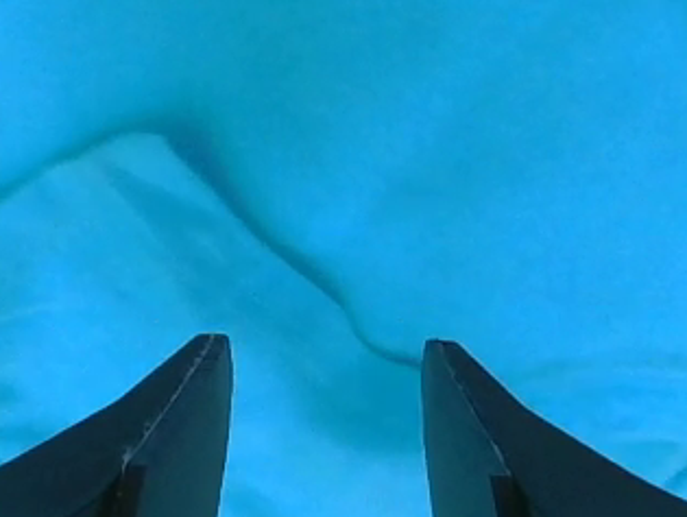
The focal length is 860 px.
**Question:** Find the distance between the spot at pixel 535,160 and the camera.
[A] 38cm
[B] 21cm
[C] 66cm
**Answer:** [B] 21cm

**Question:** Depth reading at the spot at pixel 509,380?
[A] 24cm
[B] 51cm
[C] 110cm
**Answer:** [A] 24cm

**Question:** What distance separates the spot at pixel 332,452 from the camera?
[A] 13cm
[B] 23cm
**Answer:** [B] 23cm

